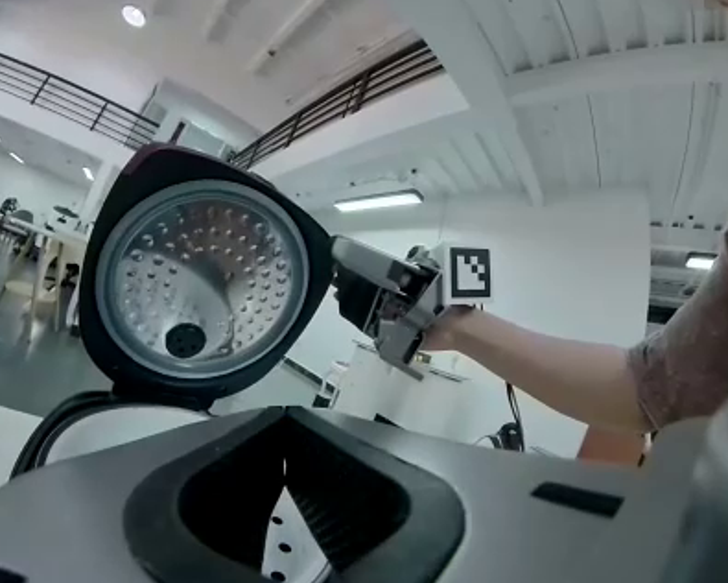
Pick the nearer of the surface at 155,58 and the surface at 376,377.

The surface at 376,377

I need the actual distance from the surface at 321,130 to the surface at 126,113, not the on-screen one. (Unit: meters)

~4.9 meters

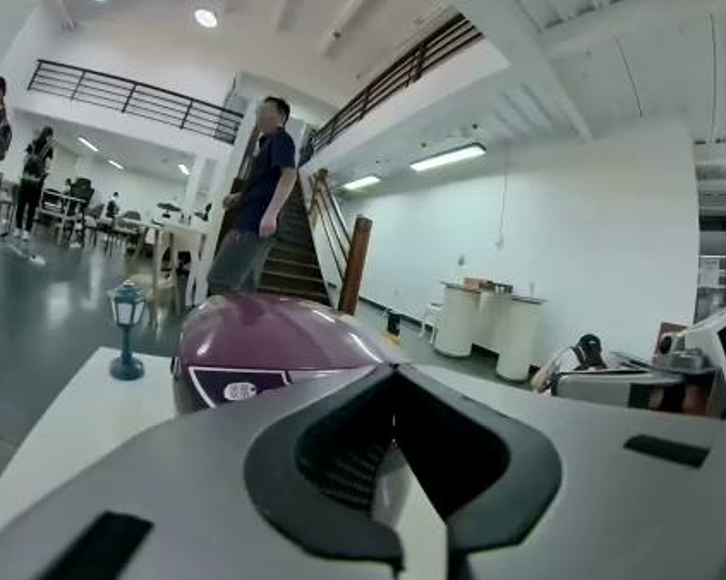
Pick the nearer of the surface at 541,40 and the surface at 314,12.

The surface at 541,40

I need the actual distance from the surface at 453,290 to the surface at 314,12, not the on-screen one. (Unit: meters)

~6.9 meters

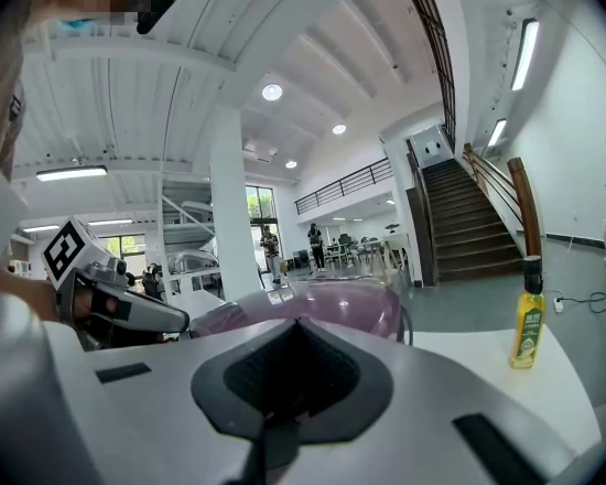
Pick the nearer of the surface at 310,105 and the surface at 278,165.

The surface at 310,105

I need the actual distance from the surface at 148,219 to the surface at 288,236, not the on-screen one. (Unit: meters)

~5.7 meters

